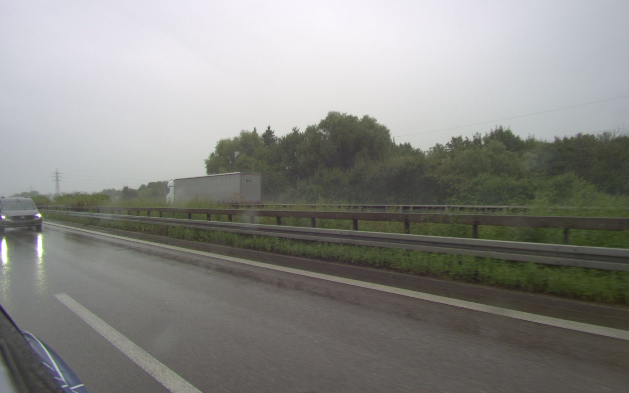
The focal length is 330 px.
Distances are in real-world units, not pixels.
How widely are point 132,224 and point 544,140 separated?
182 feet

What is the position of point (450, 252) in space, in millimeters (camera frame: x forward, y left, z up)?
(5935, -2557, -997)

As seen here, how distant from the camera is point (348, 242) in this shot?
7390 millimetres

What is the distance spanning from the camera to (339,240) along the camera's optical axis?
296 inches

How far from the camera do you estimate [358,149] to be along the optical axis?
158 feet

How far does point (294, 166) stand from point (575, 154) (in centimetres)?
3859

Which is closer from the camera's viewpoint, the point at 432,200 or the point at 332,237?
the point at 332,237

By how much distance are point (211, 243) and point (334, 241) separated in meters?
5.30

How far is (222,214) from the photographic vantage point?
1110cm

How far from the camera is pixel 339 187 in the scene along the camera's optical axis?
37.4m

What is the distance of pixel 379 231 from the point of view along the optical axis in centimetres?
831

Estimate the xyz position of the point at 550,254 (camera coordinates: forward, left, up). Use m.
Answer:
(5.03, -3.71, -0.88)

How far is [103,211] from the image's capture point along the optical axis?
71.6 ft

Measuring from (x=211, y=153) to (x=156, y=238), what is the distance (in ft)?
180

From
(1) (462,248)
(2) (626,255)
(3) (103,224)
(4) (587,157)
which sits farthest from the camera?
(4) (587,157)

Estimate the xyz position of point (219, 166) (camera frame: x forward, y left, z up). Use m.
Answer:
(61.09, 16.84, 5.28)

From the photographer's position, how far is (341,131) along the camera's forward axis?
46288mm

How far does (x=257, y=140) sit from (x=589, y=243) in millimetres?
61369

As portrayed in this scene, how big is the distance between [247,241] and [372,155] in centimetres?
4034

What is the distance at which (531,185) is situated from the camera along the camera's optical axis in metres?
24.9

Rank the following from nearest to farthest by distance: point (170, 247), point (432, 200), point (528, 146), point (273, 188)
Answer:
1. point (170, 247)
2. point (432, 200)
3. point (273, 188)
4. point (528, 146)

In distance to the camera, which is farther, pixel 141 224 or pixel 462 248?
pixel 141 224

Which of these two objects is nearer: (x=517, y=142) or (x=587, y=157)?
(x=587, y=157)
